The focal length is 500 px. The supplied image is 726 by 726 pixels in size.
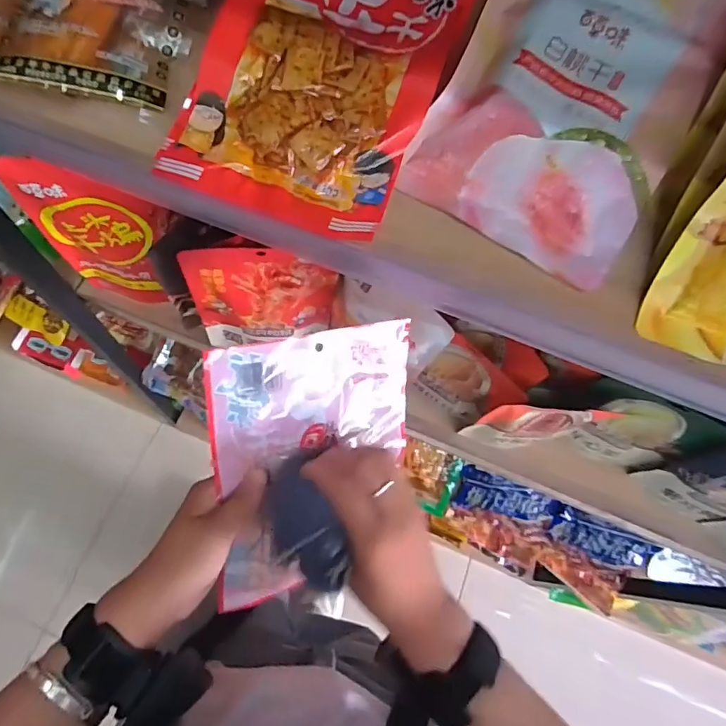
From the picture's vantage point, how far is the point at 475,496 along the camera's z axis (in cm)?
94.1

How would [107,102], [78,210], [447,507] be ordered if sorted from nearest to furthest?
[107,102]
[78,210]
[447,507]

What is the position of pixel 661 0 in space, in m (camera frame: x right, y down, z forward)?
(0.198, -0.244, 0.339)

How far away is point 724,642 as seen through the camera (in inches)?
47.43

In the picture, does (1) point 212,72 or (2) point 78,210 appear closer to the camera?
(1) point 212,72

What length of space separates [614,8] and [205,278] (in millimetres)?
401

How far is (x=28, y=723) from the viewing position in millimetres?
296

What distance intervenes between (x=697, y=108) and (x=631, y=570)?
808 millimetres

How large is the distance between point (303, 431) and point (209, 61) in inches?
10.91

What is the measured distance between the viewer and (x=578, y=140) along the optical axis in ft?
1.134

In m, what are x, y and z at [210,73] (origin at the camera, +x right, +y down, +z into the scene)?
(-0.110, -0.209, 0.341)

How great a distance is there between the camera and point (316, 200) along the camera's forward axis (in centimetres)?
34.0

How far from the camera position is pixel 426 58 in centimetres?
33.7

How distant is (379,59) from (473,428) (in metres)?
0.417

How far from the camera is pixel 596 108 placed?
34.7cm

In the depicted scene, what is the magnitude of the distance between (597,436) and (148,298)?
58.6 centimetres

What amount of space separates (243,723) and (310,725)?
4.7 cm

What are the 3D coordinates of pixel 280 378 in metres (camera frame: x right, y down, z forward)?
(-0.060, 0.010, 0.359)

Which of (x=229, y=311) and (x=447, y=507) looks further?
(x=447, y=507)

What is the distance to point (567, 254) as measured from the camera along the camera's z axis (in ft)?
1.130

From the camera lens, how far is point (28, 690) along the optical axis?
304 mm

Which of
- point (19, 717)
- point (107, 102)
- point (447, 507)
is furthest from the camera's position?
point (447, 507)
